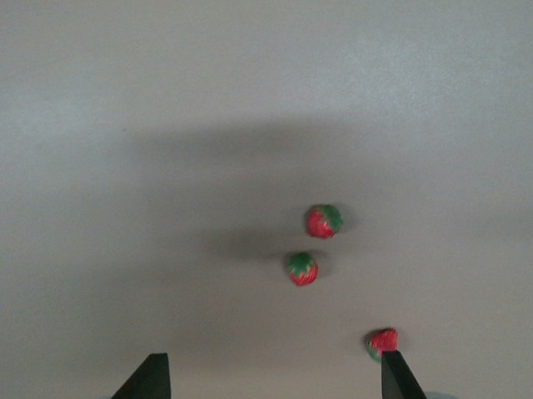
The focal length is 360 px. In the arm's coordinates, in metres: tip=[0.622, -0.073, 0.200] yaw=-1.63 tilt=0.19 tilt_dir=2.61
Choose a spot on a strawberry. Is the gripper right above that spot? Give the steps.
Strawberry: pixel (323, 220)
Where the gripper would land: (305, 224)
Error right in the picture ~ 0.019 m
Error up in the picture ~ 0.008 m
Picture right, in the arm's axes = (cos(yaw), sin(yaw)) = (cos(-1.63), sin(-1.63)) = (-0.059, -0.998)
Picture up, in the arm's axes = (-sin(yaw), cos(yaw)) = (0.998, -0.059)
Move = error right * picture right + error up * picture up = 0.019 * (-0.059, -0.998) + 0.008 * (0.998, -0.059) = (0.007, -0.019) m
Target = tip + move = (0.622, -0.073) + (0.007, -0.019) = (0.629, -0.092) m
Distance to move = sqrt(0.007**2 + (-0.019)**2) = 0.02025 m
Lined up (within 0.02 m)? 0.02025 >= 0.02, so no
